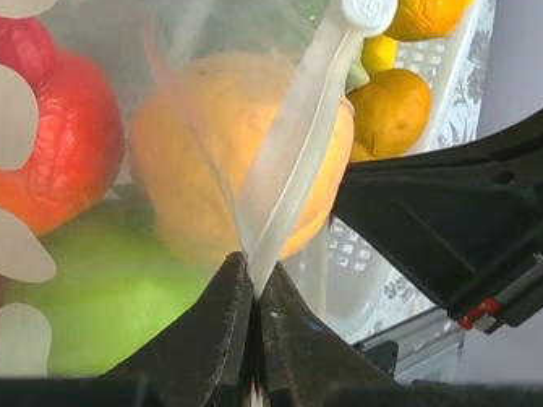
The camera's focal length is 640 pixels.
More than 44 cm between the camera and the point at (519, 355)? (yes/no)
yes
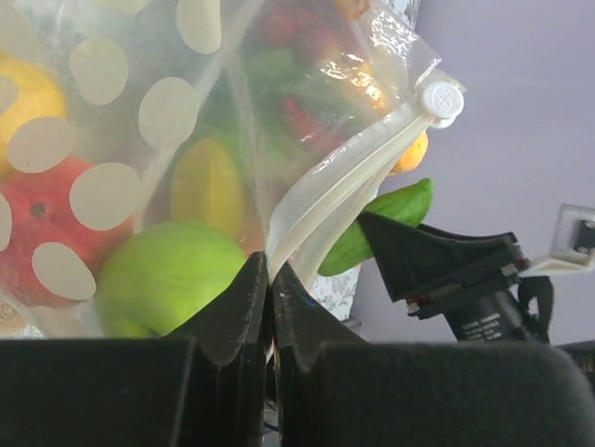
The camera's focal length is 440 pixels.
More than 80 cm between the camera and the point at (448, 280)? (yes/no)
no
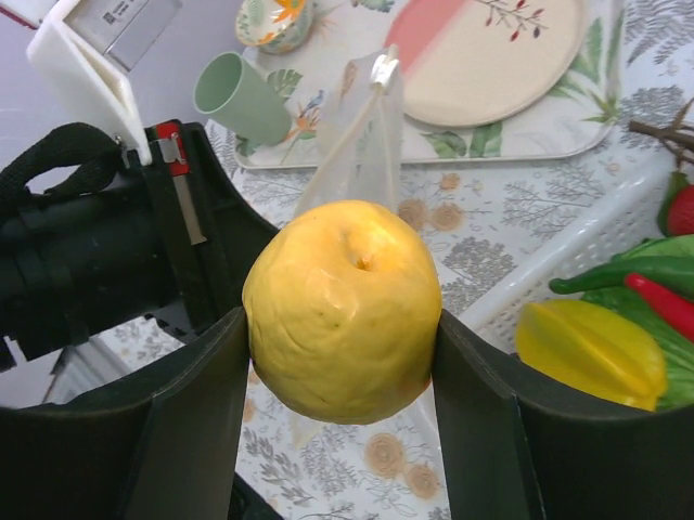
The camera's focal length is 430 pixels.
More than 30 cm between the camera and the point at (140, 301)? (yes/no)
no
